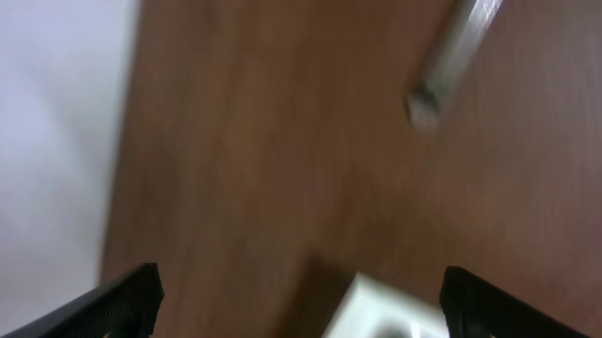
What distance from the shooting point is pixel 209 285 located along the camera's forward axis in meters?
0.314

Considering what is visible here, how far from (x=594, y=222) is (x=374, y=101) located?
0.162 m

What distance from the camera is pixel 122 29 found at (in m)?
0.253

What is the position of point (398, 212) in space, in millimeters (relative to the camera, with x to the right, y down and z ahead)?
(77, 35, 235)

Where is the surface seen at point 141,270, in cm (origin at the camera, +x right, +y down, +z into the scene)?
(-4.4, 2.9, 8.5)

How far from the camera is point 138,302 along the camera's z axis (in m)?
0.083

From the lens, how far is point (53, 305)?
32.5 centimetres

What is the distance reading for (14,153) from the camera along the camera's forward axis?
0.223 meters

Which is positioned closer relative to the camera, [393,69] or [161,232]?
[393,69]

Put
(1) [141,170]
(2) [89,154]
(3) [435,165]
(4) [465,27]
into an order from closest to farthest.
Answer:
(4) [465,27] < (3) [435,165] < (2) [89,154] < (1) [141,170]

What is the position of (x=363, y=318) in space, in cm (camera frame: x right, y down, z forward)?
(5.6, 13.1, 26.3)

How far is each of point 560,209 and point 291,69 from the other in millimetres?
210

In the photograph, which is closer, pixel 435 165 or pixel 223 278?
pixel 435 165

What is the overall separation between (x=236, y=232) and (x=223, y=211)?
0.023 m

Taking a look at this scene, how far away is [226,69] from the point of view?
0.254 metres

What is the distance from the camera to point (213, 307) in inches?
12.55

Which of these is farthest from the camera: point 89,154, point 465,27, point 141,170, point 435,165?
point 141,170

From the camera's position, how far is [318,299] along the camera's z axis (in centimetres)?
27.6

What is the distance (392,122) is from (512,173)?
3.39 inches

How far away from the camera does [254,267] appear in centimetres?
29.1

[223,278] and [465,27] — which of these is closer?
[465,27]

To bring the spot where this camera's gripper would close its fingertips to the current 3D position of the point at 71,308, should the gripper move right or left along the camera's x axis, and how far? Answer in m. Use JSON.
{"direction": "left", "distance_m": 0.048}

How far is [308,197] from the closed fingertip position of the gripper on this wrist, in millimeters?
162

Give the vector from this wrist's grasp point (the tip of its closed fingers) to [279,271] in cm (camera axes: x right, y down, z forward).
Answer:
(-1.7, 6.2, 18.8)

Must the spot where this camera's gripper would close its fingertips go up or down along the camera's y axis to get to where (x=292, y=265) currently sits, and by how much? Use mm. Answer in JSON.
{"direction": "down", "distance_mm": 54}

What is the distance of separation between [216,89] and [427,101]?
169 millimetres

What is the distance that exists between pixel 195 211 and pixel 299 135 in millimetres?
134
